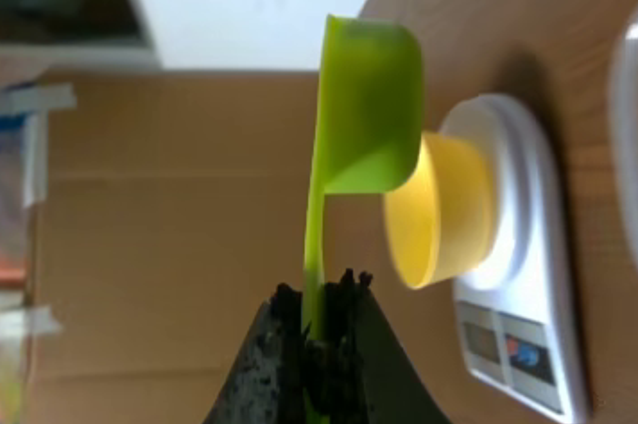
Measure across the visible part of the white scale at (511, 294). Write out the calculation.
Physical span ≈ 21.7 cm
Opposite edges: (486, 95), (528, 405)
Span in the image = sqrt((528 - 486)^2 + (405 - 95)^2) = 313 px
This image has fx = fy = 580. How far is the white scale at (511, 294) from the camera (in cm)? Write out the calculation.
Distance from the camera = focal length * physical span / span in the image = 580 * 21.7 / 313 = 40.2 cm
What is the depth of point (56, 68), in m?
1.203
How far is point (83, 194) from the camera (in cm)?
116.9
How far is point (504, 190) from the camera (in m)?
0.381
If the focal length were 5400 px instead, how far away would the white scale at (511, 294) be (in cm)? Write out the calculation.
Distance from the camera = focal length * physical span / span in the image = 5400 * 21.7 / 313 = 374.4 cm
